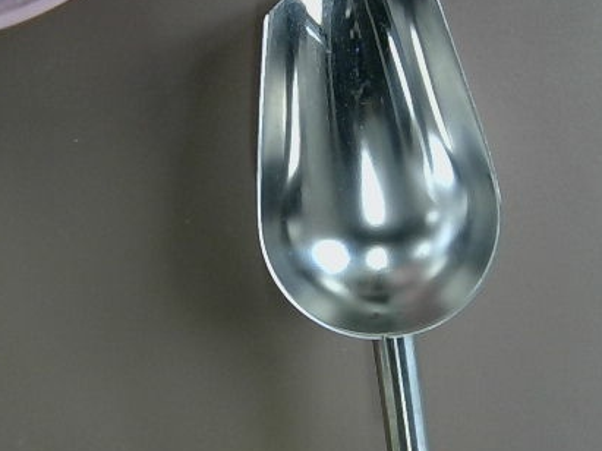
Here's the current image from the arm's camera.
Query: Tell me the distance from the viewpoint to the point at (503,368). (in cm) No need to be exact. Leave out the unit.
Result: 34
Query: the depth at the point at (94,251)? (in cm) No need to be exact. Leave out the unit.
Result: 31
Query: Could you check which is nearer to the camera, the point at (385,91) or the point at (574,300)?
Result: point at (385,91)
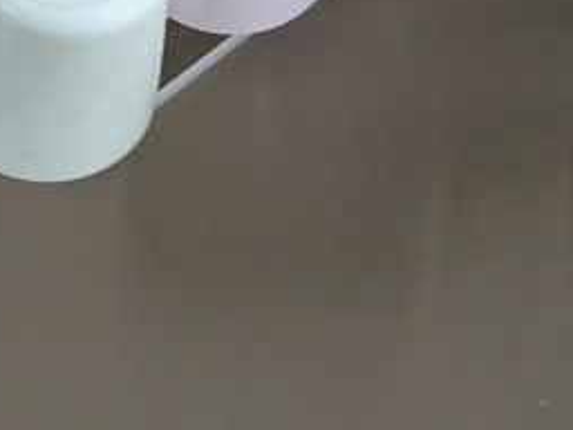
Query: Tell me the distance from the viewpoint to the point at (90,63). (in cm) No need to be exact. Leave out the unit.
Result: 29
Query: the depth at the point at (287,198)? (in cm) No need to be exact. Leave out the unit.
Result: 47
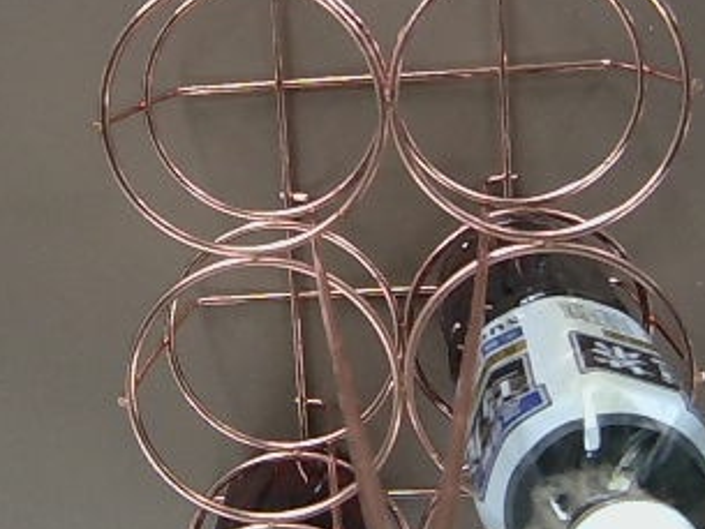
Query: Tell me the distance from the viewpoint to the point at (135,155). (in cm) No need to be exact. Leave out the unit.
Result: 44
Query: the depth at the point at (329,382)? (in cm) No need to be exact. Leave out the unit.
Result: 46
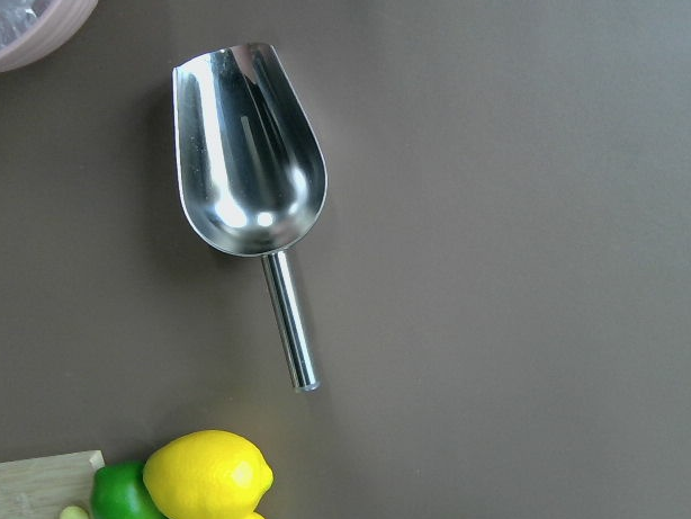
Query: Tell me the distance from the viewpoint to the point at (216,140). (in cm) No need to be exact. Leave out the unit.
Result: 35
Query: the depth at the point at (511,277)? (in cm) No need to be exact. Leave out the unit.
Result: 39
